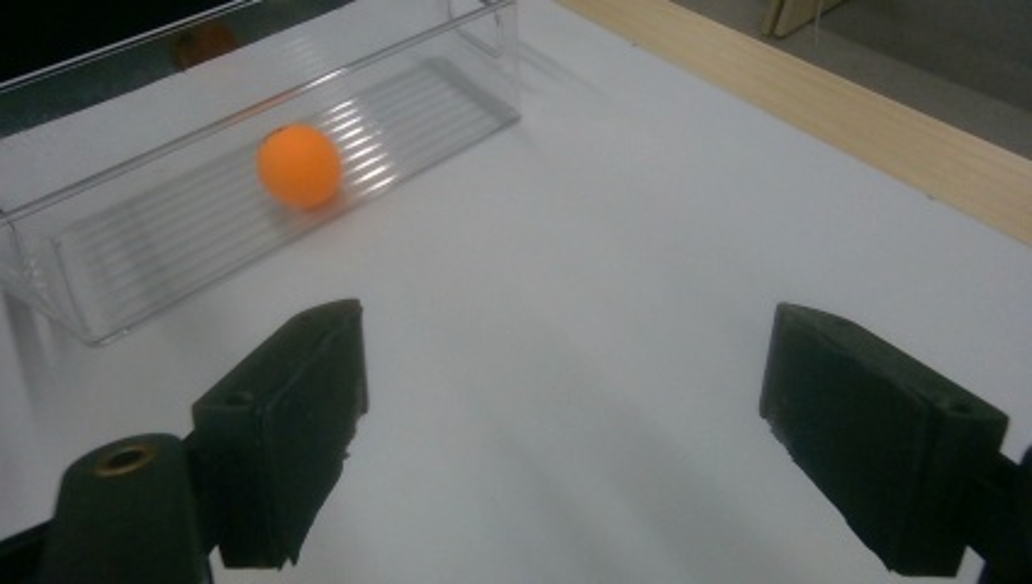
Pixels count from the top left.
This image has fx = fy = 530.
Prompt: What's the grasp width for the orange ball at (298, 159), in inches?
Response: Approximately 1.5in.

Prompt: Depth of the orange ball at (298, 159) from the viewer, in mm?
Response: Estimated at 252mm.

